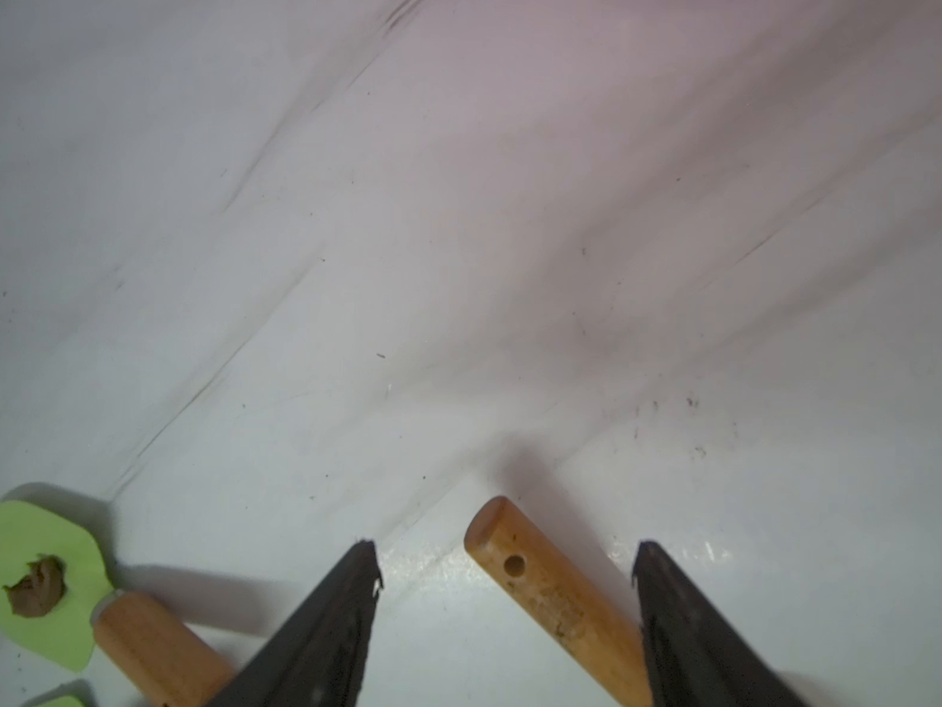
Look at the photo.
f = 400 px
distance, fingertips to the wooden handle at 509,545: 0.04 meters
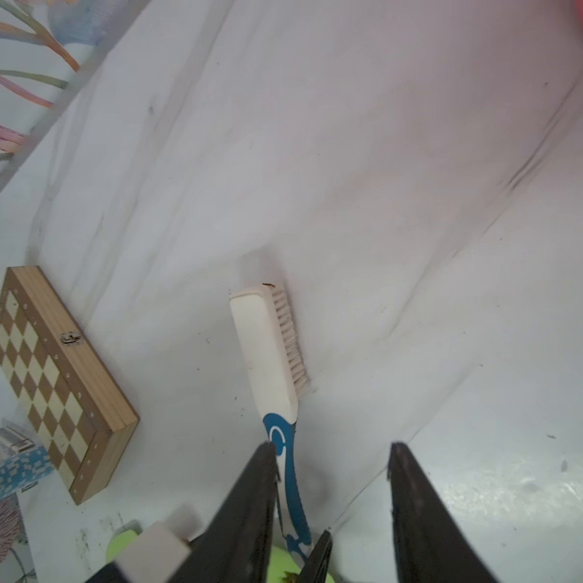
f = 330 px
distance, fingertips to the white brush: 0.14 meters
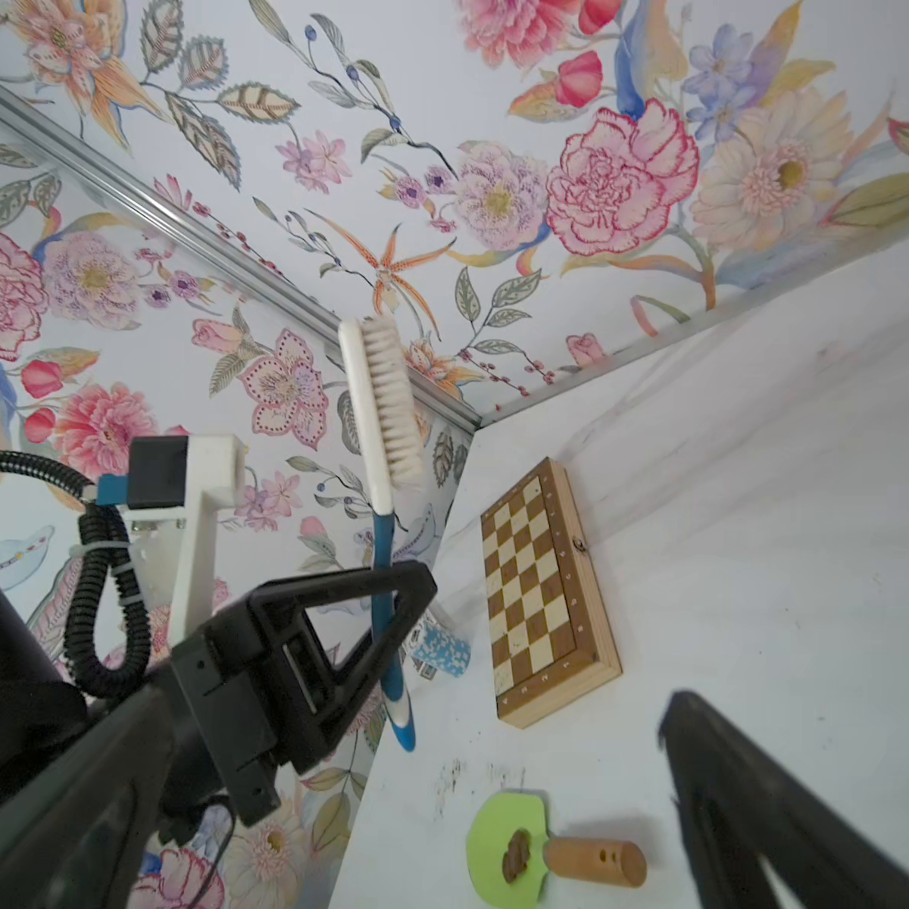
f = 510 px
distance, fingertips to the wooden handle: 0.35 meters
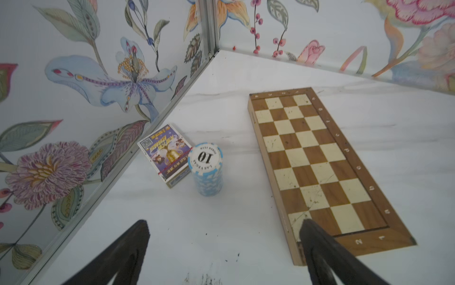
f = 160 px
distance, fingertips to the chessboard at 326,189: 0.15 meters
